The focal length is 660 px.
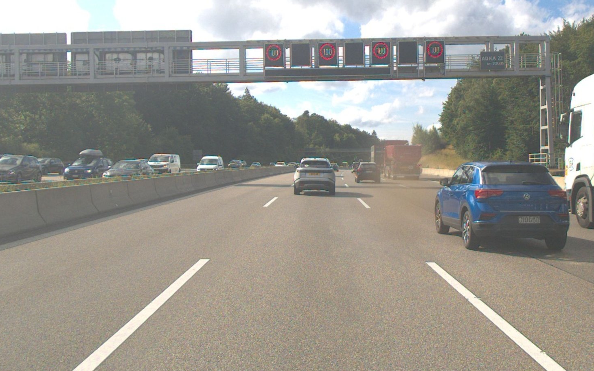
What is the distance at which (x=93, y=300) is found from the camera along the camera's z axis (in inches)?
290

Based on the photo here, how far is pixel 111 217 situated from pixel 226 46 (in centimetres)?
3160

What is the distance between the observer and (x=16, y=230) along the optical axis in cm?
1322

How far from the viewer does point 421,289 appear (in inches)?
316

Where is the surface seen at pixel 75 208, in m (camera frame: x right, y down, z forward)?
(-5.57, 0.54, 16.86)

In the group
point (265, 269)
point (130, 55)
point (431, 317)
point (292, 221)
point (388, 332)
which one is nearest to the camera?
point (388, 332)

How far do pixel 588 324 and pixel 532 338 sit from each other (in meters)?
0.92

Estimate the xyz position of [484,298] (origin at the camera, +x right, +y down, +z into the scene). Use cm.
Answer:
(212, 122, 738)

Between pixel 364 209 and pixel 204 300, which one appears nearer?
pixel 204 300

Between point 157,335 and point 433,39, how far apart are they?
140 ft

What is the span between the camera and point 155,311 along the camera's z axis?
6833mm

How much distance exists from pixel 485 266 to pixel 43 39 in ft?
154

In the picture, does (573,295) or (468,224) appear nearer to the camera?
(573,295)

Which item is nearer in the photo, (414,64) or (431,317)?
(431,317)

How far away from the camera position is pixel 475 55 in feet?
153

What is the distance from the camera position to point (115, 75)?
158ft

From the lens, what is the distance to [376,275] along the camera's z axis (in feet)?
29.3

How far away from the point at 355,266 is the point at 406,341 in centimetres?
413

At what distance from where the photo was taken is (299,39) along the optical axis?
46.2 metres

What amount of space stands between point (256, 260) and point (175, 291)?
8.41ft

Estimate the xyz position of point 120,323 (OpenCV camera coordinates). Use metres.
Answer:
(-1.66, 1.23, 6.32)

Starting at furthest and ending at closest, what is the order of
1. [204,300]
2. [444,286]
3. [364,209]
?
[364,209] → [444,286] → [204,300]

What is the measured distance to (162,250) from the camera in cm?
1138
